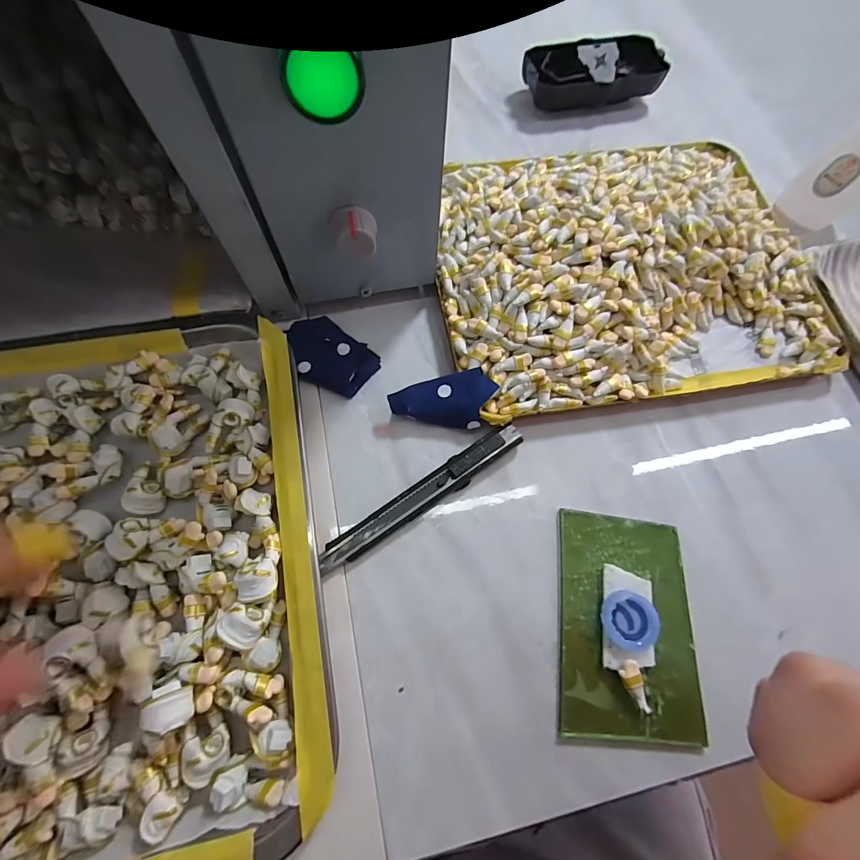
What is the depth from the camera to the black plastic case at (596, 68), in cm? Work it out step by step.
Edge pixels: (525, 83), (669, 62)
Actual size parallel to the image plane ≈ 11.9 cm
Apparent size = sqrt((669 - 525)^2 + (83 - 62)^2) = 146 px
Focal length ≈ 400 px
Distance = focal length * actual size / apparent size = 400 * 11.9 / 146 = 32.6 cm
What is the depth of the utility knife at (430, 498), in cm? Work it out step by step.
Edge pixels: (319, 570), (519, 430)
Actual size parallel to the image plane ≈ 13.4 cm
Apparent size = sqrt((519 - 319)^2 + (570 - 430)^2) = 244 px
Distance = focal length * actual size / apparent size = 400 * 13.4 / 244 = 22.0 cm
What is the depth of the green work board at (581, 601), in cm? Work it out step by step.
Edge pixels: (631, 518), (631, 744)
Actual size parallel to the image plane ≈ 11.4 cm
Apparent size = 744 - 518 = 226 px
Distance = focal length * actual size / apparent size = 400 * 11.4 / 226 = 20.2 cm
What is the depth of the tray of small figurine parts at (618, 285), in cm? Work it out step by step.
Edge pixels: (442, 315), (807, 256)
Actual size parallel to the image plane ≈ 23.9 cm
Apparent size = sqrt((807 - 442)^2 + (315 - 256)^2) = 370 px
Distance = focal length * actual size / apparent size = 400 * 23.9 / 370 = 25.8 cm
